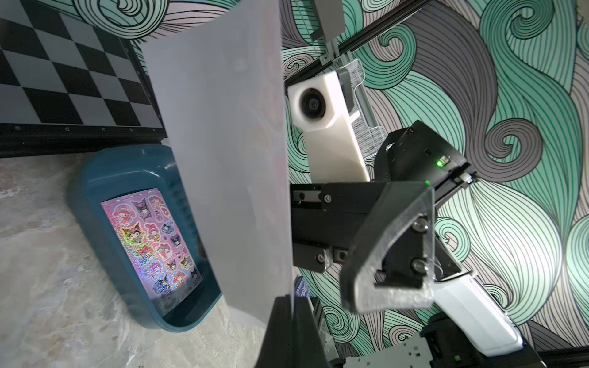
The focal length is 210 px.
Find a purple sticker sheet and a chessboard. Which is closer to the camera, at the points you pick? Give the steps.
Purple sticker sheet: pixel (140, 216), depth ≈ 32.6 cm
Chessboard: pixel (72, 77), depth ≈ 27.7 cm
Compare the depths: 27.7 < 32.6
Closer: chessboard
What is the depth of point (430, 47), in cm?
61.7
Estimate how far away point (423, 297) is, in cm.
11.5
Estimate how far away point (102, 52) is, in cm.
32.8
